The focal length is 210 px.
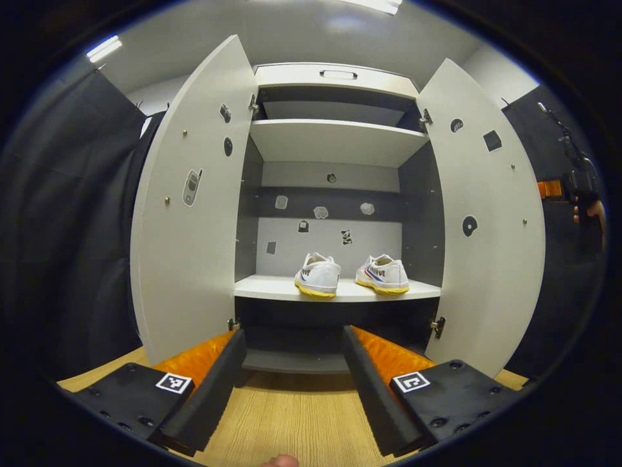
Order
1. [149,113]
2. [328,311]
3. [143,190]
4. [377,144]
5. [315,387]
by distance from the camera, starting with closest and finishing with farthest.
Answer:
[143,190], [315,387], [377,144], [328,311], [149,113]

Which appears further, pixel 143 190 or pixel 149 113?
pixel 149 113

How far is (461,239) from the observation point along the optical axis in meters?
0.346

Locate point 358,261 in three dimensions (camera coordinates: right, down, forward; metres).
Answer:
(0.166, 0.110, 0.701)

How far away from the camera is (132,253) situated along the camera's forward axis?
0.444 ft

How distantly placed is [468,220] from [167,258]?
492 millimetres

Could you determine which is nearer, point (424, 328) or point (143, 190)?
point (143, 190)

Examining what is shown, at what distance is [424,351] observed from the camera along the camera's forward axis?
1.292ft

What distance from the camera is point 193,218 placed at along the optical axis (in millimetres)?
239

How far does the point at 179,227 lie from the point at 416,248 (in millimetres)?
606

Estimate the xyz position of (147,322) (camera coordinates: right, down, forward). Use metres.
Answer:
(-0.153, 0.097, 0.134)

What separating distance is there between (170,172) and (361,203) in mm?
622

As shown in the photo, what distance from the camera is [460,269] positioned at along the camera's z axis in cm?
34.1

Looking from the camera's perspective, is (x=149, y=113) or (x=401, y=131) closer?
(x=401, y=131)

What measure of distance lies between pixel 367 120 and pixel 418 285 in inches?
25.07

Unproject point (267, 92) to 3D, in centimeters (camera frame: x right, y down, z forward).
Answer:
(-12.3, -50.0, 49.4)

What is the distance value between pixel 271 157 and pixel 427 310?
28.42 inches

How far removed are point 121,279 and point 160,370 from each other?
0.988 meters

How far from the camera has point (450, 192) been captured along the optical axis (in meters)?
0.384

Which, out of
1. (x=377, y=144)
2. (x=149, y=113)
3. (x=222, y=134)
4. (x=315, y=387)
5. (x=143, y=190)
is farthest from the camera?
(x=149, y=113)

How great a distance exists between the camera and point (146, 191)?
0.472ft

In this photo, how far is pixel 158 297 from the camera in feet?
0.521

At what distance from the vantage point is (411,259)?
1.972 ft
